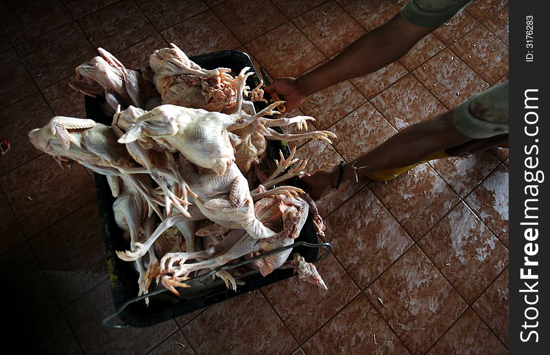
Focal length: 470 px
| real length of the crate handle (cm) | 51.2 |
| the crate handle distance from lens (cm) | 97.1 |
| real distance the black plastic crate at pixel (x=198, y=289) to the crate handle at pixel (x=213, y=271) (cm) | 17.8 |
